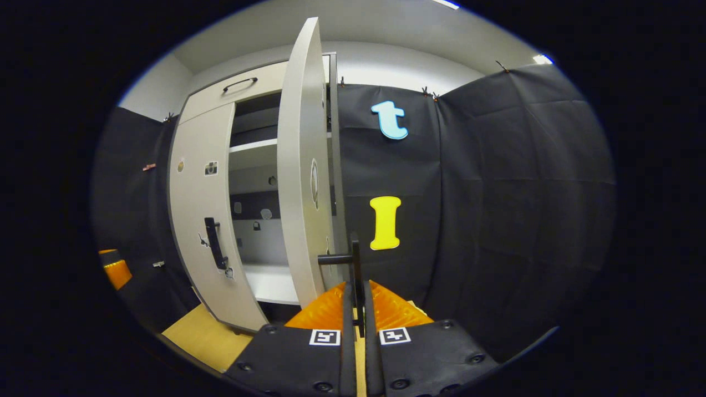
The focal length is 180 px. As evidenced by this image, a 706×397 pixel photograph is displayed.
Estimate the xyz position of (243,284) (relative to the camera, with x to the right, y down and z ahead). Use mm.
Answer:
(-265, 232, 321)

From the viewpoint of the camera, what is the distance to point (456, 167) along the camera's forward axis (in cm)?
76.9

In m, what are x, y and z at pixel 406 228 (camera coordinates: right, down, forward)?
(0.254, 0.158, 0.802)

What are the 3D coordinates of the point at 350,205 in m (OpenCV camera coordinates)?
(-0.012, 0.037, 0.768)

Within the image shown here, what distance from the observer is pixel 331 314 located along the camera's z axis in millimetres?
79

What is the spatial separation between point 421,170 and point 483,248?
0.513 meters

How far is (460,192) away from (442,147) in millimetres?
290

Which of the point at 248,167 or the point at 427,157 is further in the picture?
the point at 427,157

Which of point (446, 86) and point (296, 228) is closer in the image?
point (296, 228)

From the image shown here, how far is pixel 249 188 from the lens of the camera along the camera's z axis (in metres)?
0.599

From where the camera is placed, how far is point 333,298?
0.329ft

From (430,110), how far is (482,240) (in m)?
0.836

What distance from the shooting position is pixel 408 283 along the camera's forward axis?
0.809m

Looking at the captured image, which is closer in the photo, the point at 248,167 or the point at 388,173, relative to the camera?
the point at 248,167

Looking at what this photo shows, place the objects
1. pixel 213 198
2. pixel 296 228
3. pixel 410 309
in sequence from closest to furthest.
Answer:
pixel 410 309, pixel 296 228, pixel 213 198

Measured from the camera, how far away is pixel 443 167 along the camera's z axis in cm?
83.4

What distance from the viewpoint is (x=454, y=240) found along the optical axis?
2.483 ft

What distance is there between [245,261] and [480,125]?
4.163 ft

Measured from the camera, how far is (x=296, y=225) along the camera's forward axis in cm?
10.2

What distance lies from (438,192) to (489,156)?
336 mm

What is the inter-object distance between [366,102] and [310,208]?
2.977 ft

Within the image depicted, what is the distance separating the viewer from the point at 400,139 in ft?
2.647

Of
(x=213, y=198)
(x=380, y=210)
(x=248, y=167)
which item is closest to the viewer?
(x=213, y=198)
